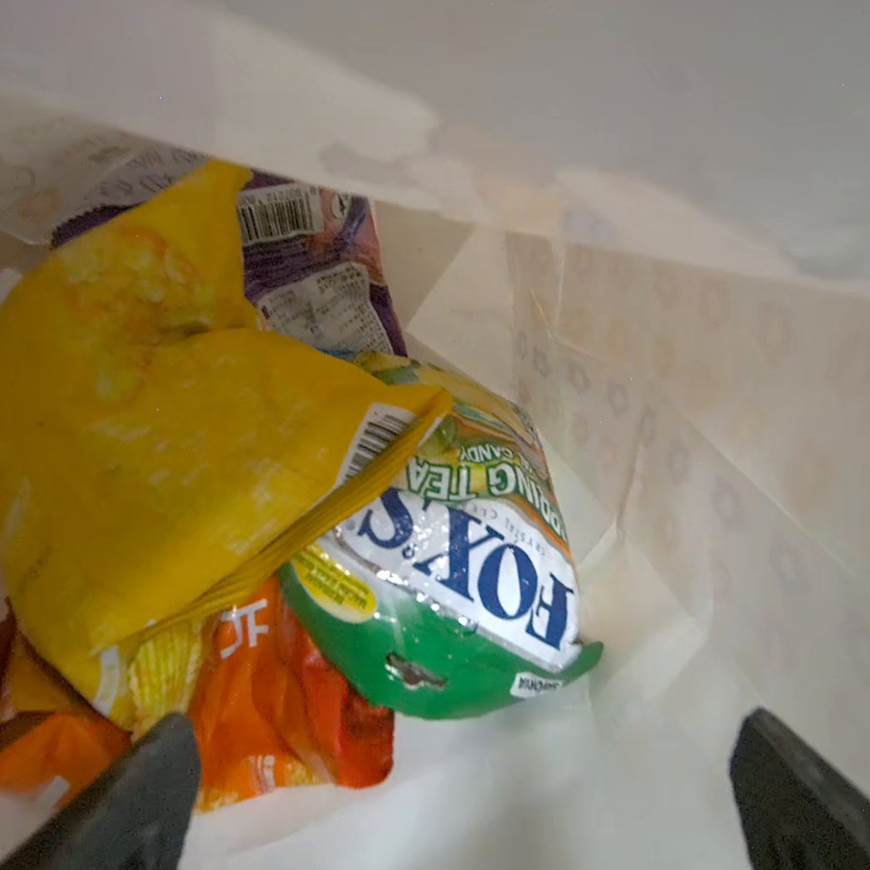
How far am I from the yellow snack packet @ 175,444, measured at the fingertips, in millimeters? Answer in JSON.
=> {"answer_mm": 89}
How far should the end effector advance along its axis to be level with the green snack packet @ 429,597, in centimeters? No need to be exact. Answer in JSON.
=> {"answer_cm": 5}
